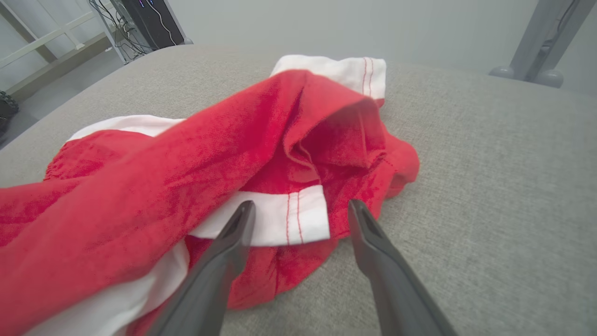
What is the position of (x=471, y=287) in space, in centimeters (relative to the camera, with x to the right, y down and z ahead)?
(7.4, 4.4, 9.6)

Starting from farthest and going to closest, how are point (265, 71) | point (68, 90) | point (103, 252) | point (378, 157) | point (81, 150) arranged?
point (68, 90) → point (265, 71) → point (81, 150) → point (378, 157) → point (103, 252)

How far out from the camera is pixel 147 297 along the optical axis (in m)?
0.095

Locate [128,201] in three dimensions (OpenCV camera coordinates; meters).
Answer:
(-0.070, 0.007, 0.092)

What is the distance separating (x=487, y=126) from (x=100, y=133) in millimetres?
269

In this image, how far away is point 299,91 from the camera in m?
0.105

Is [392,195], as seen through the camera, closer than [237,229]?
No

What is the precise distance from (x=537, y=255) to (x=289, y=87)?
5.27 inches

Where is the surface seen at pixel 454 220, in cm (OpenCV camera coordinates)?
(8.0, 1.8, 11.7)

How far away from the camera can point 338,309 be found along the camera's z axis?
104 millimetres

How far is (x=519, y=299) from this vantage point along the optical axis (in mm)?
89

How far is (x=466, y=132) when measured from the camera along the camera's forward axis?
0.511 ft

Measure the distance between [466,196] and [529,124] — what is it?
0.272 ft

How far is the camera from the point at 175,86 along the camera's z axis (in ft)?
0.894

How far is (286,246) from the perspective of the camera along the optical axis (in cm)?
11.5

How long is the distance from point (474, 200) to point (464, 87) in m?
0.122

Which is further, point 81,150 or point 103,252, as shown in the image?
point 81,150

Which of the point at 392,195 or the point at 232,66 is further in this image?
the point at 232,66

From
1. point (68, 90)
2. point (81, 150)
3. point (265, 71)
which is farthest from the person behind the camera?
point (68, 90)

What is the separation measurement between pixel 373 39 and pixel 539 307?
545 millimetres

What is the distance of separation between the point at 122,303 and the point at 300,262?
0.077 m

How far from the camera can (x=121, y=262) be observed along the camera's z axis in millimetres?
89

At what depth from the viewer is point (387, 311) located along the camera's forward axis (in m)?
0.066
